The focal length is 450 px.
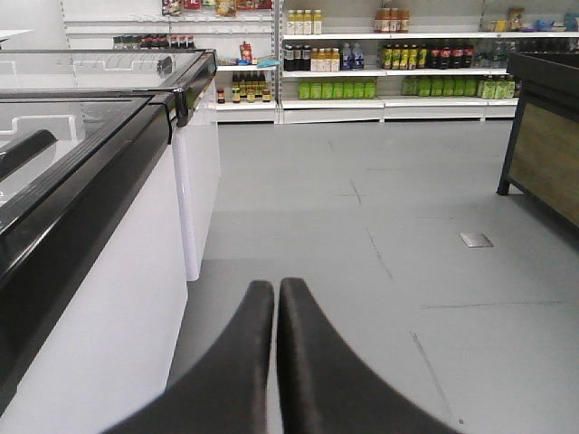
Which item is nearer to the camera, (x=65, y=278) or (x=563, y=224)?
(x=65, y=278)

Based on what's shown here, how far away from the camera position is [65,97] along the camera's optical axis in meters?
0.933

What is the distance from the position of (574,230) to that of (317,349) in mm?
2247

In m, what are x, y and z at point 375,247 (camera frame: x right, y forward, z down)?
(0.430, 1.974, 0.222)

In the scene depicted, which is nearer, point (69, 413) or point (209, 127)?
point (69, 413)

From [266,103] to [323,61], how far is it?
0.597 metres

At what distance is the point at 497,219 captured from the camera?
7.298 ft

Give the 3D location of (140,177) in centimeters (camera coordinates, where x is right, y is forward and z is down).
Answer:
(-20.7, 67.1, -2.9)

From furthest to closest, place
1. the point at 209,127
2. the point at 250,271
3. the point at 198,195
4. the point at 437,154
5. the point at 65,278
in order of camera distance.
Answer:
the point at 437,154 → the point at 250,271 → the point at 209,127 → the point at 198,195 → the point at 65,278

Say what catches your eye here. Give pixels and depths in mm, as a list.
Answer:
- white freezer chest [109,307]: 563 mm

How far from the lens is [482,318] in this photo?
5.053 feet

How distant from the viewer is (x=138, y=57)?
1394 millimetres

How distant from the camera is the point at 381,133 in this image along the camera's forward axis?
3633mm

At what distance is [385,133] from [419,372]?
257.4 cm

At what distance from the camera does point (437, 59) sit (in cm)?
391.1

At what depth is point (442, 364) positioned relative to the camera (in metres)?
1.352

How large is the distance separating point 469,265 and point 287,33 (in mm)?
2553

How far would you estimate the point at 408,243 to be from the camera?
2.007 m
